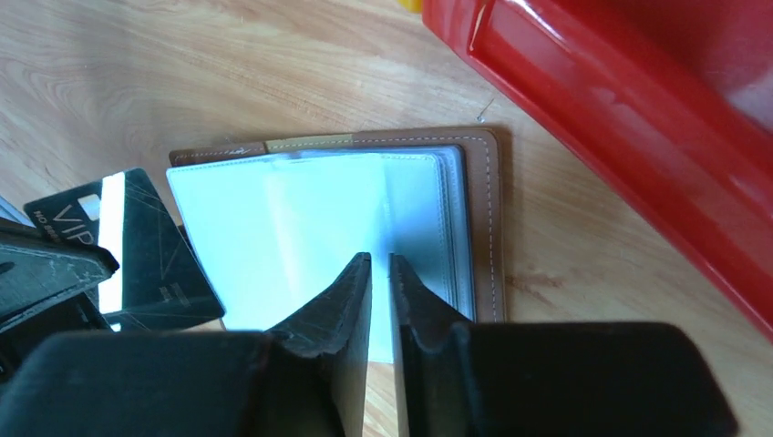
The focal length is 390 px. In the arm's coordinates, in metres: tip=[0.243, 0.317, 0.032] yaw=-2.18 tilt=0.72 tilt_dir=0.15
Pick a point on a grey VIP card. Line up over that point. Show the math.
Grey VIP card: at (108, 214)
Going straight down, the gripper lands at: (376, 256)
Gap right in the image ≈ -0.127 m
Gap up in the image ≈ 0.006 m
Image right, in the arm's axes = (cos(yaw), sin(yaw)) = (cos(-2.18), sin(-2.18)) = (-0.572, -0.820)
Image up, in the arm's axes = (-sin(yaw), cos(yaw)) = (0.820, -0.572)
Move = gap right × image right + gap up × image up = -0.127 × (-0.572, -0.820) + 0.006 × (0.820, -0.572) = (0.078, 0.101) m
New position = tip + move = (0.243, 0.317) + (0.078, 0.101) = (0.321, 0.418) m
Length of the move = √(0.078² + 0.101²) = 0.128 m
Lined up already (within 0.02 m)? 0.128 ≥ 0.02, so no
